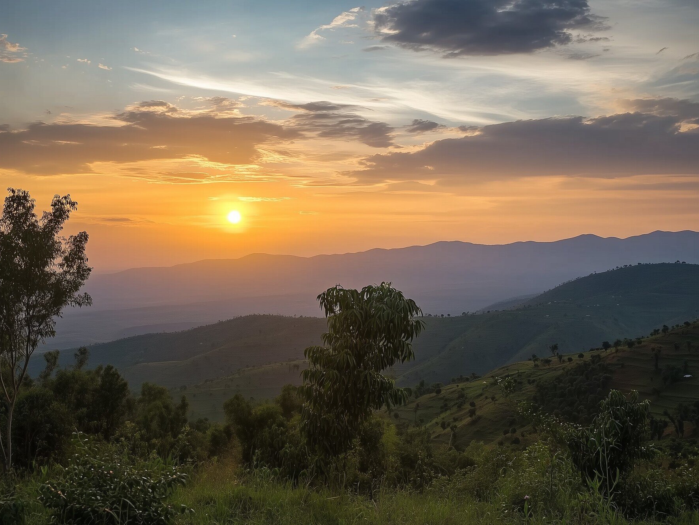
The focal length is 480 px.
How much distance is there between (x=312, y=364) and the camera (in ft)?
34.4

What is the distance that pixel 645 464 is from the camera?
1035 cm

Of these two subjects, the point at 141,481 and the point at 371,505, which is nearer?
the point at 141,481

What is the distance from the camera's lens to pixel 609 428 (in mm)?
8259

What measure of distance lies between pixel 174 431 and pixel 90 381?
7992 mm

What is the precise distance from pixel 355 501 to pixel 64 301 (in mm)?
14156

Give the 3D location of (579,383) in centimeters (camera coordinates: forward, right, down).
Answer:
(7332, 3487, 1837)

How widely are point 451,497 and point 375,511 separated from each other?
2399mm

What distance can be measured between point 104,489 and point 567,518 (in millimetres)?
5251

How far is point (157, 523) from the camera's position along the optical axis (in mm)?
5338

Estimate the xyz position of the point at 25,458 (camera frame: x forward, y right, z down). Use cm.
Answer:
(2287, -1553, 941)

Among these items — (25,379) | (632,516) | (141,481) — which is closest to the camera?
(141,481)

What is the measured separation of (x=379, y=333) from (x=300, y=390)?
2088 mm

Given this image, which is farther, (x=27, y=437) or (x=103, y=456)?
(x=27, y=437)

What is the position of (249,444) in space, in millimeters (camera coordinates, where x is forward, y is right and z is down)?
(30315, -6321, 11513)

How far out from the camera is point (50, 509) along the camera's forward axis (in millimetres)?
5542

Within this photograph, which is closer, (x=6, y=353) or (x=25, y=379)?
(x=6, y=353)

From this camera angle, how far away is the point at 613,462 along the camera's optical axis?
8.17 meters

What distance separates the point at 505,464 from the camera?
20868 mm

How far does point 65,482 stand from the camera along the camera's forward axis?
537 centimetres

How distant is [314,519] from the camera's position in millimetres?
6279

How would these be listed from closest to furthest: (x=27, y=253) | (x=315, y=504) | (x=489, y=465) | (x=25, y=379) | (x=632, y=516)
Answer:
(x=315, y=504)
(x=632, y=516)
(x=27, y=253)
(x=489, y=465)
(x=25, y=379)

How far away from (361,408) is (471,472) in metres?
13.0
